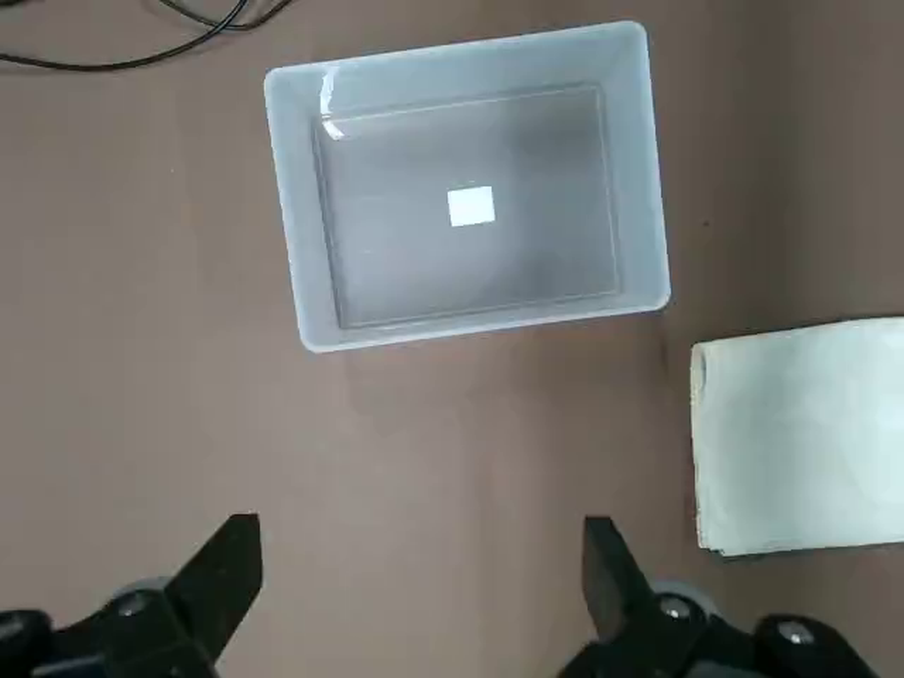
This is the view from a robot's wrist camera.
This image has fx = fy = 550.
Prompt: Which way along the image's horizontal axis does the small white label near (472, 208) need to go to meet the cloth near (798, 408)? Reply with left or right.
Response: right

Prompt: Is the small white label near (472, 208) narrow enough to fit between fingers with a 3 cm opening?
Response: no

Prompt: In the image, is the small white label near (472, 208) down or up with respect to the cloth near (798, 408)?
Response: up

